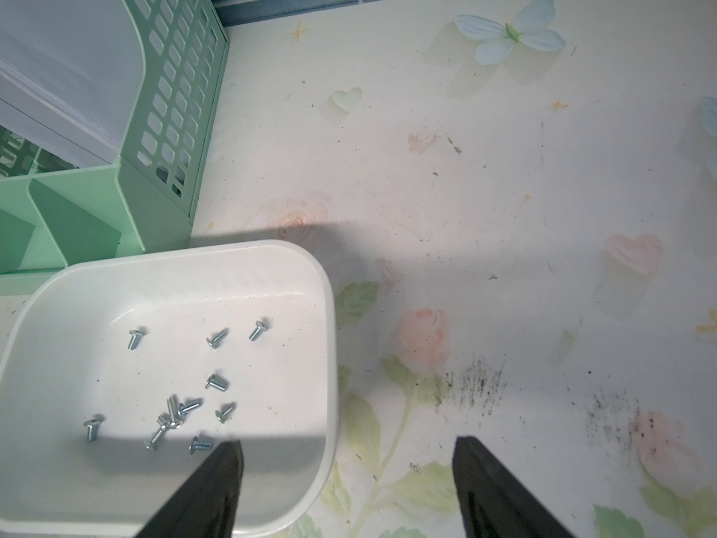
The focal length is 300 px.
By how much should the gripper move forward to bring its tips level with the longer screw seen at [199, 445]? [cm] 9.4
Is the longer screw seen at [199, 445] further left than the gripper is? yes
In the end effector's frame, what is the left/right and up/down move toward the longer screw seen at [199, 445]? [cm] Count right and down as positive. -11.1, 12.8
